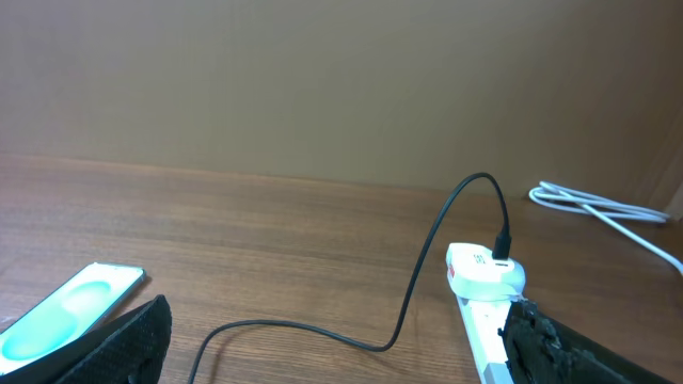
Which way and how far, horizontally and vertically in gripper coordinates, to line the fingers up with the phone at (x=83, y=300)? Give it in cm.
Left 24.6 cm, then down 16.1 cm
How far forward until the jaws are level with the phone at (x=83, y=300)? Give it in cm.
About 18.2 cm
